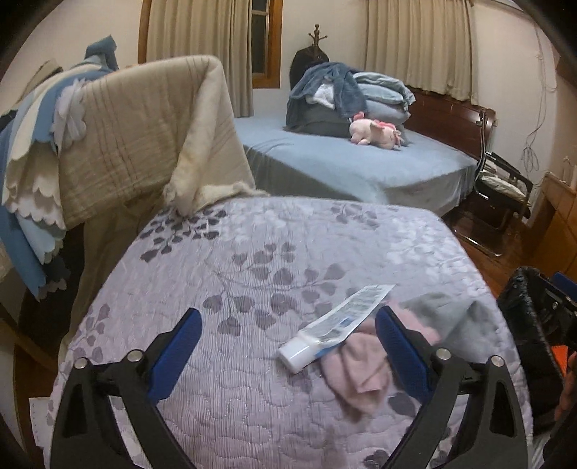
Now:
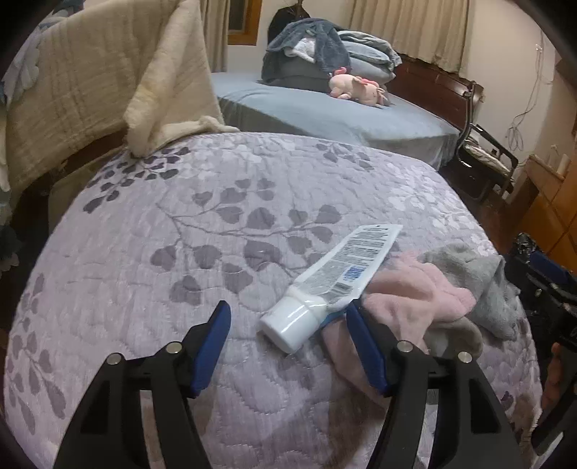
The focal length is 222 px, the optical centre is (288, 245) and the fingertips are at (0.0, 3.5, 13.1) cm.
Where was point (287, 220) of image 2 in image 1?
[303, 277]
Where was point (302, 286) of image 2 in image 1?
[308, 330]
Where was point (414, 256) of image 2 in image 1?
[399, 303]
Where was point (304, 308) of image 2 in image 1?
[306, 345]
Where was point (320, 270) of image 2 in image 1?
[325, 320]
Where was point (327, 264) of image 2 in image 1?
[331, 316]
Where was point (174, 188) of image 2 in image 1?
[217, 248]
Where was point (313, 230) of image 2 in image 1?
[322, 286]
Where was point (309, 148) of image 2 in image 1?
[325, 211]
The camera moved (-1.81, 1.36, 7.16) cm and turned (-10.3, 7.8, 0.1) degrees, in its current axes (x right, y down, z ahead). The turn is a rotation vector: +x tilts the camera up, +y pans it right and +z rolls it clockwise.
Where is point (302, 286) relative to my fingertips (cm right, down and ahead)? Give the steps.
In image 1: (308, 330)
Lens distortion: small
With the camera's turn undone = (308, 330) rotated by (10.3, -7.8, -0.1) degrees = (278, 287)
Disparity in x = 278 - 302 = -24 px
Pixels from centre = 278 - 288 = -10 px
Depth = (focal length * move right - pixels from centre * move ahead) / disparity = (222 * (-1.81) - (-10) * 7.16) / (-24) = (-401.82 - (-71.6)) / (-24) = -330.22 / (-24) = 13.8 cm
Right of the camera = (x - centre x) * depth / focal length = (302 - 288) * 13.8 / 222 = 0.9 cm
Down from the camera = (y - centre y) * depth / focal length = (286 - 245) * 13.8 / 222 = 2.5 cm
Offset = (right, down, depth) - fingertips = (0.9, 2.5, 13.8) - (0.0, 3.5, 13.1) = (0.9, -1.0, 0.7) cm
Between the fingers? maybe
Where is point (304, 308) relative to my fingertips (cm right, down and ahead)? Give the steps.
In image 1: (306, 345)
Lens distortion: small
With the camera's turn undone = (306, 345) rotated by (10.3, -7.8, -0.1) degrees = (276, 300)
Disparity in x = 276 - 304 = -28 px
Pixels from centre = 276 - 288 = -12 px
Depth = (focal length * move right - pixels from centre * move ahead) / disparity = (222 * (-1.81) - (-12) * 7.16) / (-28) = (-401.82 - (-85.92)) / (-28) = -315.9 / (-28) = 11.3 cm
Right of the camera = (x - centre x) * depth / focal length = (304 - 288) * 11.3 / 222 = 0.8 cm
Down from the camera = (y - centre y) * depth / focal length = (308 - 245) * 11.3 / 222 = 3.2 cm
Offset = (right, down, depth) - fingertips = (0.8, 3.2, 11.3) - (0.0, 3.5, 13.1) = (0.8, -0.3, -1.8) cm
Between the fingers? yes
